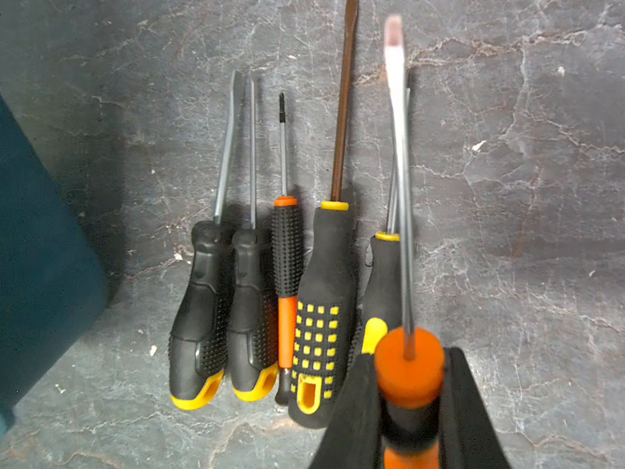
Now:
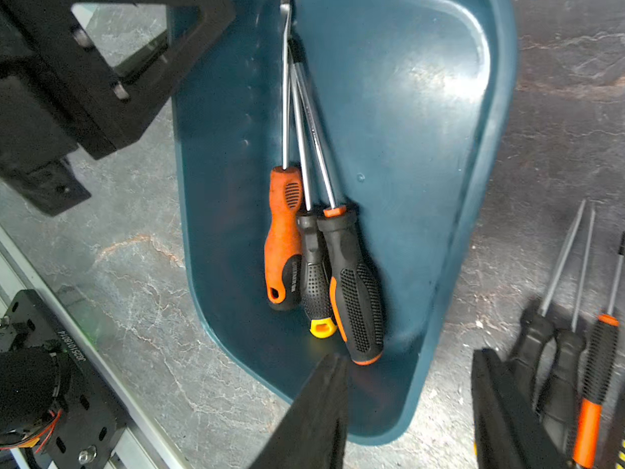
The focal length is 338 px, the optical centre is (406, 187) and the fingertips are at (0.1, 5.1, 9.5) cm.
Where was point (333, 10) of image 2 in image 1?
out of view
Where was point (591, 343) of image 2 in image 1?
[272, 234]
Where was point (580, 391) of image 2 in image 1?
[272, 291]
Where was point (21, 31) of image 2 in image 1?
out of view
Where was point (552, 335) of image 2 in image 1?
[229, 241]
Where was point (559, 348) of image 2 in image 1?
[238, 253]
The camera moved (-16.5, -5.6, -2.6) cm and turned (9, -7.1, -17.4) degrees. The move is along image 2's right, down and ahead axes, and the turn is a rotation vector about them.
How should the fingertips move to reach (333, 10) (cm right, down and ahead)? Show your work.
Same point in image 1: out of view, so can't triangulate
Depth by eye: about 19.2 cm
Right of the camera: about -4.1 cm
Down from the camera: about -9.4 cm
From the fingertips = (right, down, depth) - fingertips = (-4.1, -9.4, 19.2) - (0.1, 5.1, 9.5) = (-4.2, -14.5, 9.7) cm
Would closing now pinch that exact spot? no
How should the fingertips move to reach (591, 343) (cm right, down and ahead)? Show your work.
Same point in image 1: (272, 234)
Lens distortion: small
Without the rotation = (272, 234) rotated by (-9, 7.1, 17.4) degrees = (300, 250)
Shift in x = 300 - 591 = -291 px
Pixels from centre = 300 - 406 = -106 px
Depth = (focal length * move right - pixels from centre * move ahead) / shift = (338 * (-16.5) - (-106) * (-2.6)) / (-291) = (-5577 - 275.6) / (-291) = -5852.6 / (-291) = 20.1 cm
Right of the camera: about 11.1 cm
Down from the camera: about 8.7 cm
From the fingertips = (right, down, depth) - fingertips = (11.1, 8.7, 20.1) - (0.1, 5.1, 9.5) = (11.0, 3.6, 10.6) cm
Would closing now pinch that exact spot? no
